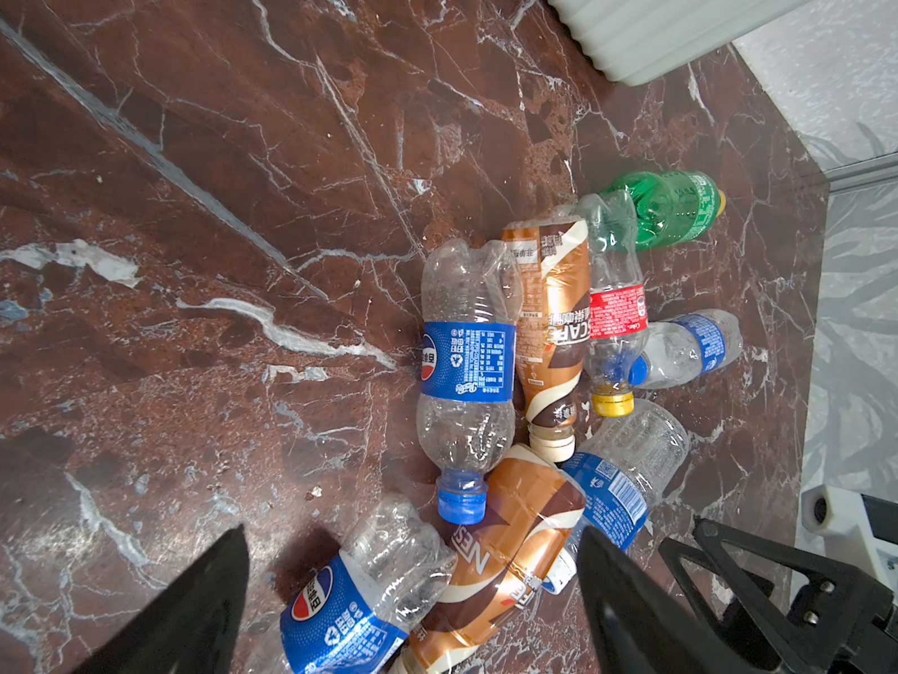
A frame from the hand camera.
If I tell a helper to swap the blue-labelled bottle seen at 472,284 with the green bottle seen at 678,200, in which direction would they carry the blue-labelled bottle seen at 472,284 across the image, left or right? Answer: Right.
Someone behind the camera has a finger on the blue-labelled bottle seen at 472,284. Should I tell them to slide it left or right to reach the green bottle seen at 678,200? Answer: Right.
